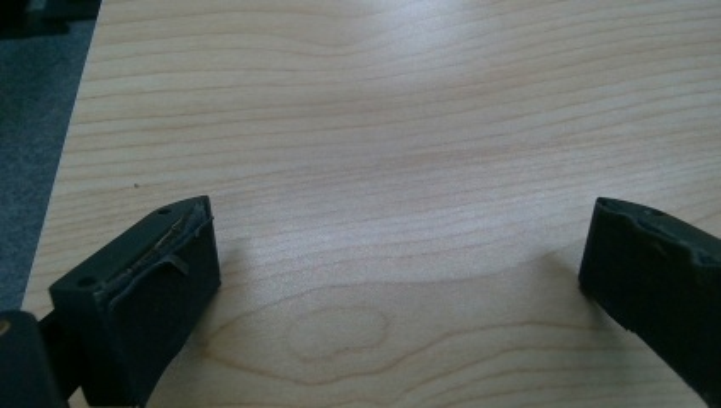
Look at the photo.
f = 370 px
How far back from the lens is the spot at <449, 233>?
About 10.1 cm
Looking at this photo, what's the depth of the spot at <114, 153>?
About 11.3 cm
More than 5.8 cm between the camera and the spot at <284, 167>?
Yes
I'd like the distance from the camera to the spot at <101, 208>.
About 10.5 cm
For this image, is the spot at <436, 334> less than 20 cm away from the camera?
Yes
